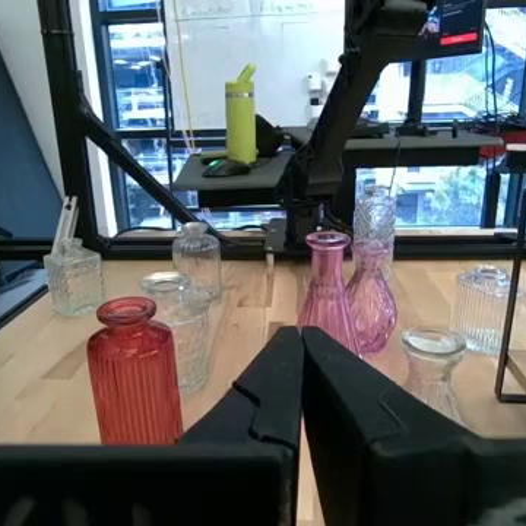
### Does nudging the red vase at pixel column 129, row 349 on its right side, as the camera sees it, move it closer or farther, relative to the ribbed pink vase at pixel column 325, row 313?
farther

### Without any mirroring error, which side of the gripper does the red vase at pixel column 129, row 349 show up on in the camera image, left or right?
left

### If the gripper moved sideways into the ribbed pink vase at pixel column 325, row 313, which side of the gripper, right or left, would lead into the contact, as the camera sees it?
right

